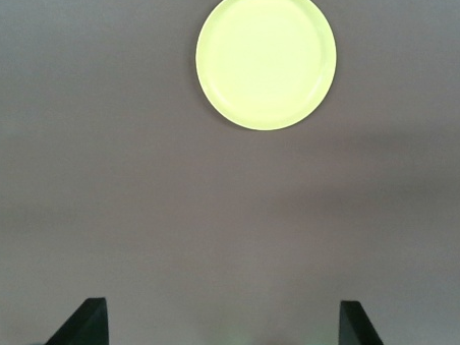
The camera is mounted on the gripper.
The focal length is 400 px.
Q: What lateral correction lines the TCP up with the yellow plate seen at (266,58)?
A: Just about 1.2 in to the right.
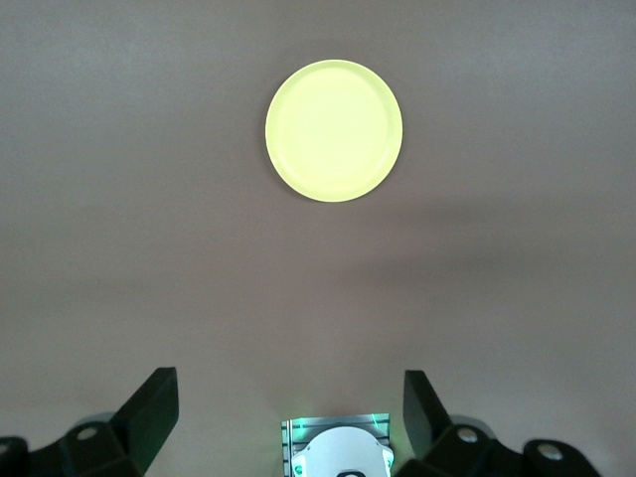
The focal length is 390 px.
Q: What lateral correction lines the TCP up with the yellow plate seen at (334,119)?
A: Just about 1.3 in to the right.
